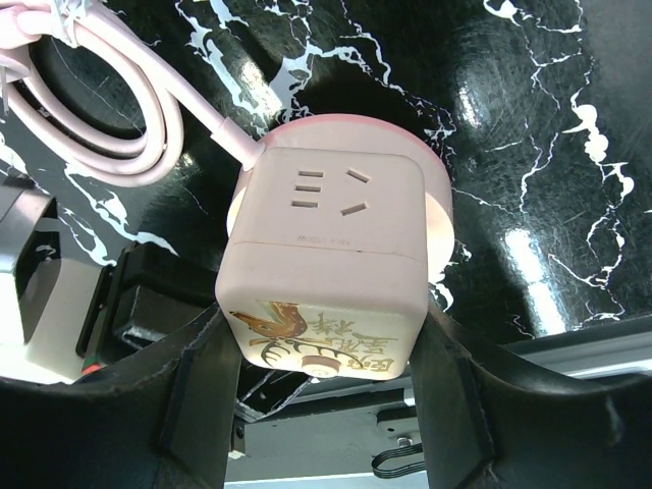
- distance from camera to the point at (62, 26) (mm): 147
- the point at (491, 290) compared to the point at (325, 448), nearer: point at (491, 290)
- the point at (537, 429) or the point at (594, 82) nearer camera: point at (537, 429)
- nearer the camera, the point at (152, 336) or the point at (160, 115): point at (152, 336)
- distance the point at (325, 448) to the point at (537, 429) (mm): 360
